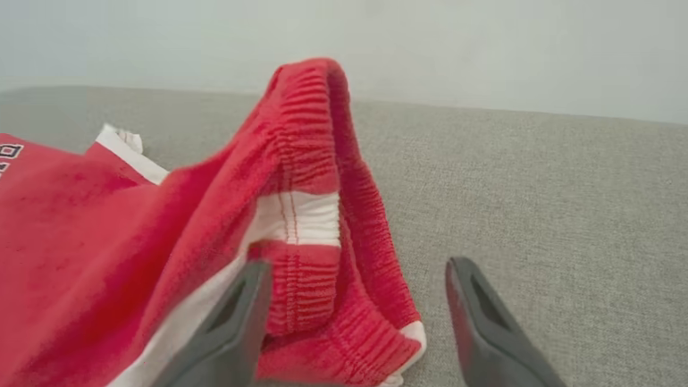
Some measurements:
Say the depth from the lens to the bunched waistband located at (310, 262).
approximately 14 centimetres

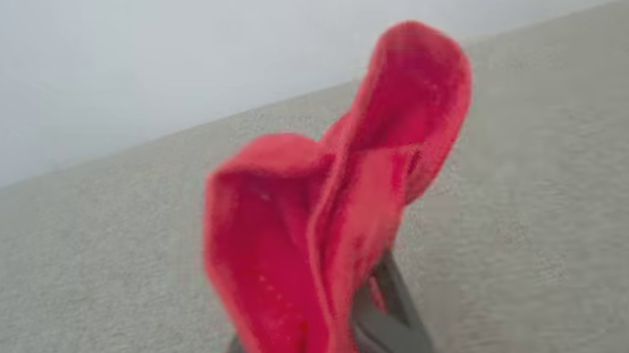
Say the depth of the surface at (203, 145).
approximately 37 centimetres

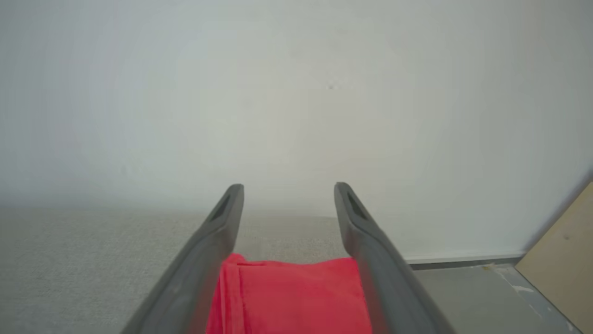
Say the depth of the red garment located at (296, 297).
approximately 23 centimetres

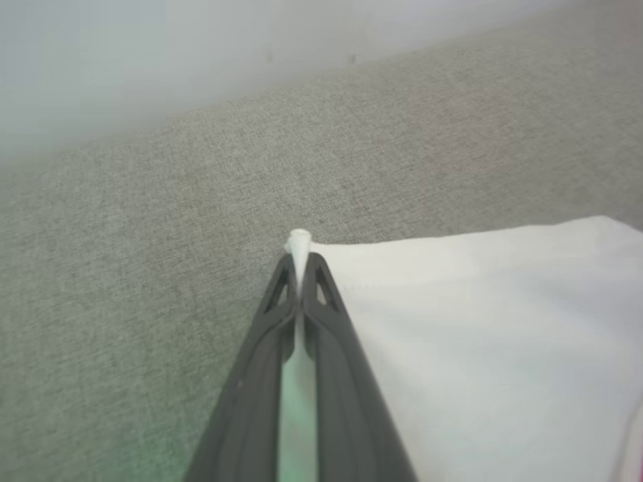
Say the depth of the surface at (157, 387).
approximately 9 centimetres

